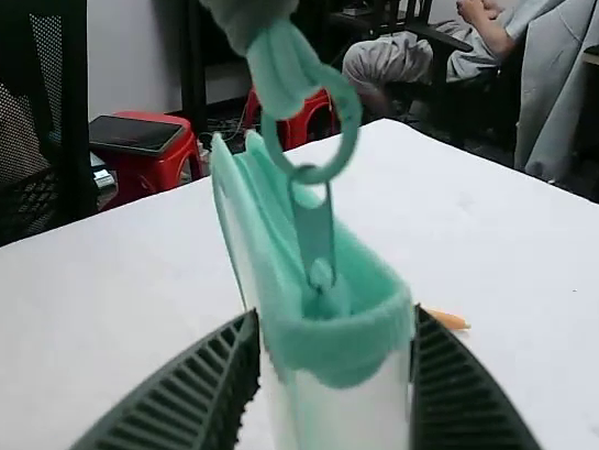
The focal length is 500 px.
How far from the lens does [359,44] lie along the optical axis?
80.51 inches

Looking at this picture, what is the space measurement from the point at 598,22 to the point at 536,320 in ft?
4.603

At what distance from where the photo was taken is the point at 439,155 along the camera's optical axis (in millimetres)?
667

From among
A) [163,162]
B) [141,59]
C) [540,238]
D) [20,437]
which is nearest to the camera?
[20,437]

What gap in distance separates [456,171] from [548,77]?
119.1 centimetres

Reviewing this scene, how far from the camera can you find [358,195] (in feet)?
1.852

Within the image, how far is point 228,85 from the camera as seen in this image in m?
2.439

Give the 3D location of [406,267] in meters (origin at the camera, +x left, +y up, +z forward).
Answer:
(-0.098, -0.039, 0.457)

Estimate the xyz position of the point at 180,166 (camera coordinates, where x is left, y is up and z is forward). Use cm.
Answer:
(34.7, 17.0, 144.4)

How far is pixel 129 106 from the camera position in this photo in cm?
227.3

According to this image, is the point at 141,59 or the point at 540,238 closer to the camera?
the point at 540,238

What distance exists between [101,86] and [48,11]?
175.3 cm

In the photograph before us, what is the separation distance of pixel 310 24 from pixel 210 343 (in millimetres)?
2446

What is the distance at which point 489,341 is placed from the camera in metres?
0.386

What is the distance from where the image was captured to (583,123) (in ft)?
5.058

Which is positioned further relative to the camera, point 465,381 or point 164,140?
point 164,140

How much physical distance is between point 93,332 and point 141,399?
0.291m

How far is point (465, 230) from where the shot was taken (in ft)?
1.698

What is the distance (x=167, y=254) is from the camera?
0.435 metres

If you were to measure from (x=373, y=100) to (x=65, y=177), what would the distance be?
62.60 inches

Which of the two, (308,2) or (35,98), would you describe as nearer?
(35,98)

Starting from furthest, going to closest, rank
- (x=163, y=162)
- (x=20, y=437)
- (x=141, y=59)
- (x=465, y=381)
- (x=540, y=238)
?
1. (x=141, y=59)
2. (x=163, y=162)
3. (x=540, y=238)
4. (x=20, y=437)
5. (x=465, y=381)

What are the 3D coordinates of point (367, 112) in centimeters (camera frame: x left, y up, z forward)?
(-29.2, 48.0, 214.0)
